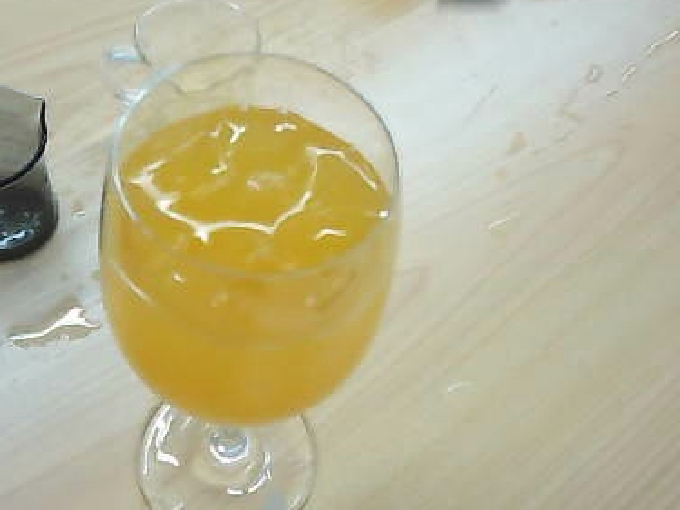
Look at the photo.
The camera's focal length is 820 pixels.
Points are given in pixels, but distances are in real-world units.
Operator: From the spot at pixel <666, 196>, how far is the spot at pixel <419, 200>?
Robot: approximately 138 mm
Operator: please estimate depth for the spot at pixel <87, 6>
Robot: approximately 479 mm
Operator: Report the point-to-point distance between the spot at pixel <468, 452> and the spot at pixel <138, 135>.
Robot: approximately 237 mm
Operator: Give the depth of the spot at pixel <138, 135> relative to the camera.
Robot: approximately 184 mm
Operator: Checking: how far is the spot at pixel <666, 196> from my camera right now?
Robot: approximately 464 mm
